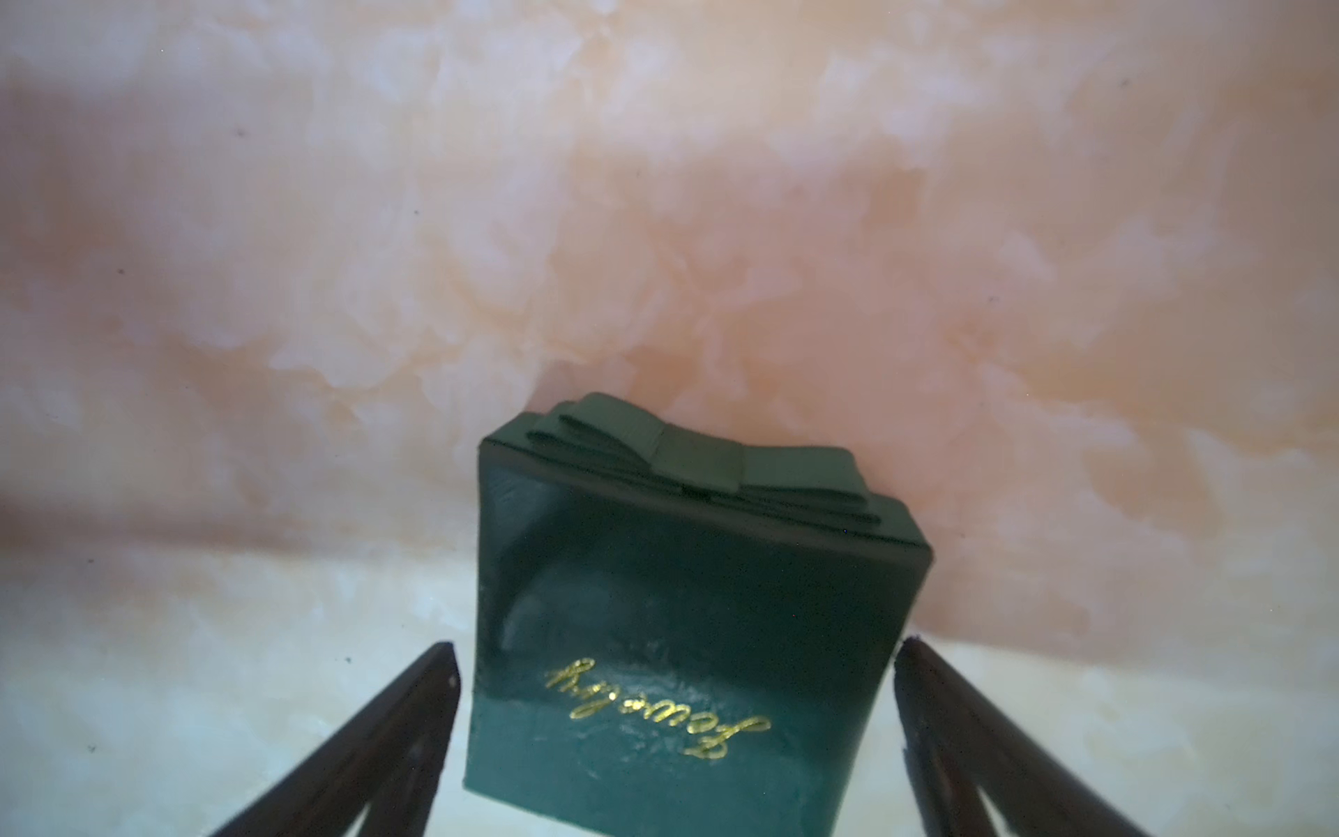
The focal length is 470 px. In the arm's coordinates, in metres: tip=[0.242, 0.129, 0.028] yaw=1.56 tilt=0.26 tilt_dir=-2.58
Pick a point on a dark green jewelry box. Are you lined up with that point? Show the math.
Dark green jewelry box: pixel (727, 710)
Going straight down, the gripper lands at: (674, 672)
Gap right in the image ≈ 0.011 m
Gap up in the image ≈ 0.003 m
Image right, in the arm's axes = (cos(yaw), sin(yaw)) = (cos(1.56), sin(1.56)) = (0.011, 1.000)
Image up, in the arm's axes = (-sin(yaw), cos(yaw)) = (-1.000, 0.011)
Move = gap right × image right + gap up × image up = 0.011 × (0.011, 1.000) + 0.003 × (-1.000, 0.011) = (-0.003, 0.011) m
Goal = tip + move = (0.242, 0.129) + (-0.003, 0.011) = (0.239, 0.140) m
Length of the move = √((-0.003)² + 0.011²) = 0.011 m
Lined up (within 0.02 m)? 0.011 < 0.02, so yes
